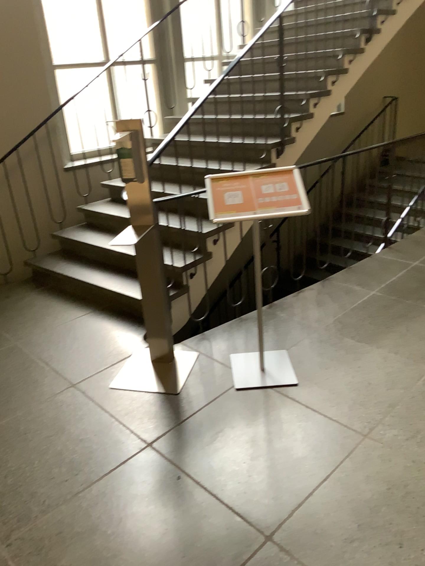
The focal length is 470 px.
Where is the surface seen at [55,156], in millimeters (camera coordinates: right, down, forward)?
(-1456, -1118, 4371)

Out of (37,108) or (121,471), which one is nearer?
(121,471)

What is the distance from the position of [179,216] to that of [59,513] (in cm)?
242

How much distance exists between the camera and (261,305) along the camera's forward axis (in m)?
3.26

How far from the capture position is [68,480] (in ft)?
6.39

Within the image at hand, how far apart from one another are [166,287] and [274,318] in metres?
0.76

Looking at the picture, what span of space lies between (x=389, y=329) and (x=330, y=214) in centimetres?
111

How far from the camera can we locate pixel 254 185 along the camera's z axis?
2213 mm

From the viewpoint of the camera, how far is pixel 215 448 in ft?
6.75

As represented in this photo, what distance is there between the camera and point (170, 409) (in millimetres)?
2332

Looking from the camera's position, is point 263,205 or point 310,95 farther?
point 310,95

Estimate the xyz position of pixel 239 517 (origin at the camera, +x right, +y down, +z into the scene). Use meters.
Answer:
(0.10, 0.89, 1.72)

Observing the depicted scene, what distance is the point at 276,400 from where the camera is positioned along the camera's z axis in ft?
7.71

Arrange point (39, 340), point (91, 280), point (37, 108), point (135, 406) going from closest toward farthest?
point (135, 406) → point (39, 340) → point (91, 280) → point (37, 108)

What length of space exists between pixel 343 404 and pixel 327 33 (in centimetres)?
326

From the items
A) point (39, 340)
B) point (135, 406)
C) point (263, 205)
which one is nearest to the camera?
point (263, 205)

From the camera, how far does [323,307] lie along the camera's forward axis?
10.6 feet

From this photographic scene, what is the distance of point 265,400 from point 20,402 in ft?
4.21

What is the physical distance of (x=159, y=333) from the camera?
261cm

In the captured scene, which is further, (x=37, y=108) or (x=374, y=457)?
(x=37, y=108)

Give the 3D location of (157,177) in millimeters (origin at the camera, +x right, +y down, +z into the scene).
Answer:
(-498, -916, 4293)

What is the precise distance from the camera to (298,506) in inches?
69.0

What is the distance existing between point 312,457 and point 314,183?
2.05 metres
